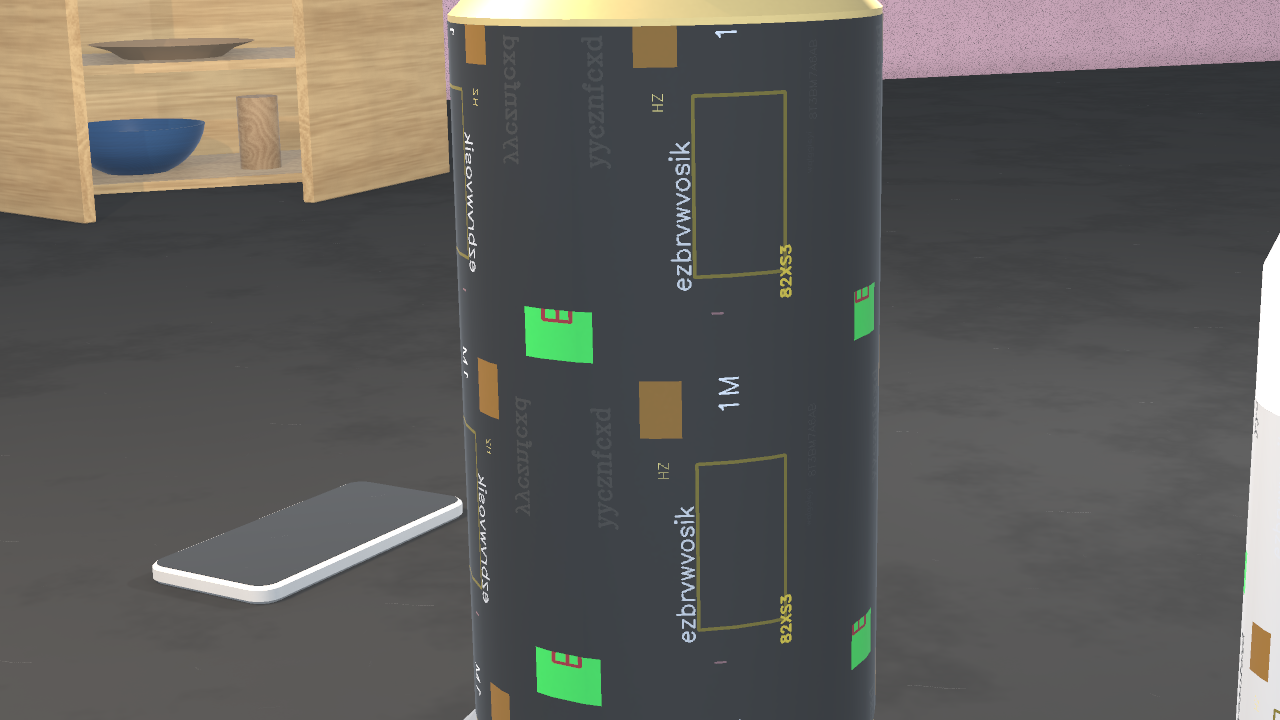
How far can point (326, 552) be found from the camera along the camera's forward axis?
2.689 feet

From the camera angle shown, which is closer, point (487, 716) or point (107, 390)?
point (487, 716)

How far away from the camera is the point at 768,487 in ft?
0.864

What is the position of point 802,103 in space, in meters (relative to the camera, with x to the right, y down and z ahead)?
(0.023, -0.036, 0.254)

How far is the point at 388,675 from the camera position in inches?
27.60

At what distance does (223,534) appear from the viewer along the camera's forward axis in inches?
33.37

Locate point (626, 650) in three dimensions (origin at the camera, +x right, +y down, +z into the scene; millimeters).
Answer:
(-2, 43, 267)

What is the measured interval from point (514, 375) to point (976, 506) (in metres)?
0.659

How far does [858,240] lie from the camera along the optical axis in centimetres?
26.8

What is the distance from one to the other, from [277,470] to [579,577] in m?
0.737

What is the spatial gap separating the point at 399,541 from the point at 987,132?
1896mm

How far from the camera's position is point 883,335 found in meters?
1.285

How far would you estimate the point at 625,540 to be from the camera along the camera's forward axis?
263 millimetres

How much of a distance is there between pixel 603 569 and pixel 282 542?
1.947ft

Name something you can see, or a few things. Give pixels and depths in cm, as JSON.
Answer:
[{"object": "phone", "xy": [306, 542], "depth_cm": 83.4}]

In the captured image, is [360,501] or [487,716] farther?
[360,501]

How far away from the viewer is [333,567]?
2.661 ft

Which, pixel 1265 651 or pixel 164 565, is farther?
pixel 164 565
